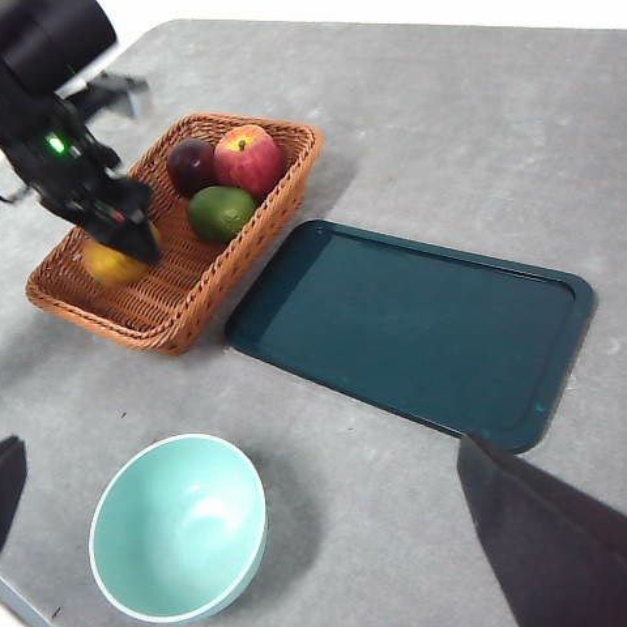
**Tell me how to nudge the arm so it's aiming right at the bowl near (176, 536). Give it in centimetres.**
4.7 left / 23.4 down

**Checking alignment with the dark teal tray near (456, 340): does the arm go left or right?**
right

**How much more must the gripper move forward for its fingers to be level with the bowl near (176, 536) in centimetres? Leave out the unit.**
23.5

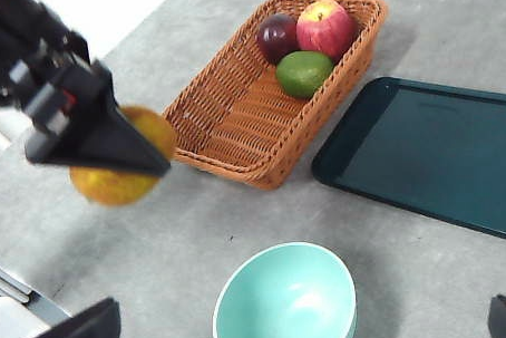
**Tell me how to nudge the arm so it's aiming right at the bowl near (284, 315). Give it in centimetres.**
1.8 left / 19.3 down

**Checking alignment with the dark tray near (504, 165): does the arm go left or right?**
right

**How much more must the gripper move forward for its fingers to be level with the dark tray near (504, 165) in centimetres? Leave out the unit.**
34.7

